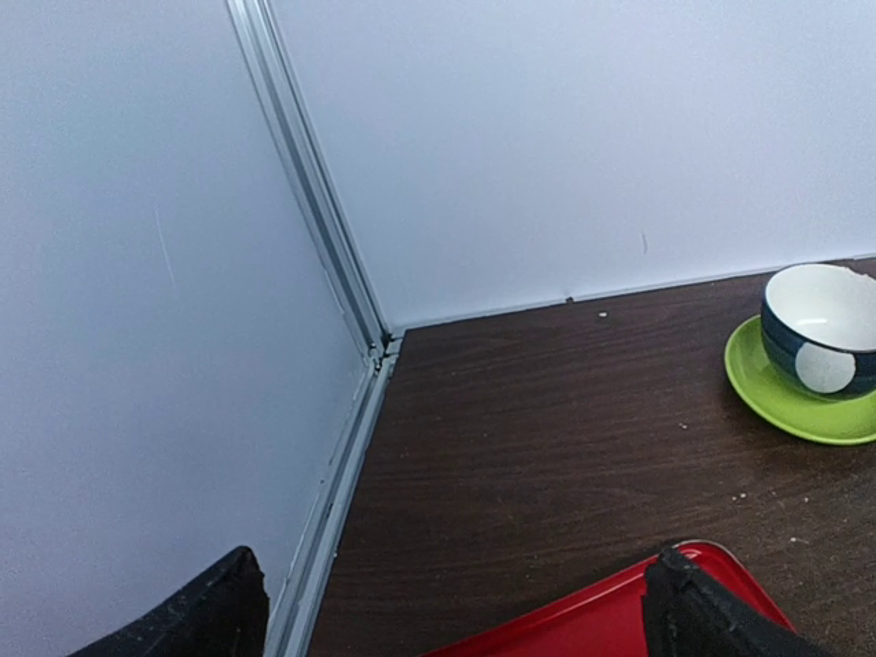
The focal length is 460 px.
Checking the green saucer seen at <835, 423> against the blue-white bowl seen at <819, 307>, the one nearer my gripper is the green saucer.
